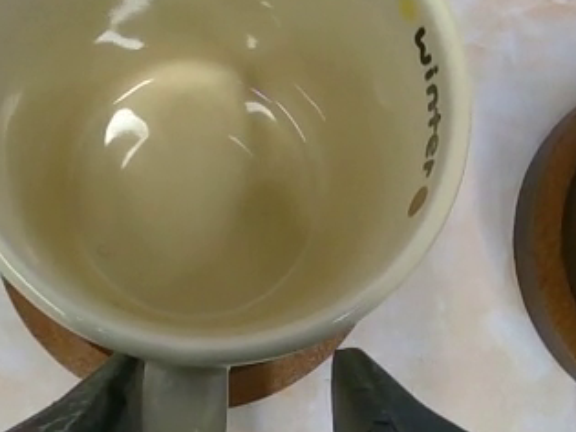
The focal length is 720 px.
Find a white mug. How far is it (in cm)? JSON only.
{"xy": [205, 92], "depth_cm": 15.6}
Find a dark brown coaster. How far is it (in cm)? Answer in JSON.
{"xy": [253, 381], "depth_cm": 19.8}
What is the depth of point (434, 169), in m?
0.11
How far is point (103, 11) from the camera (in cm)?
13.1
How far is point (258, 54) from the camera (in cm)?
14.8
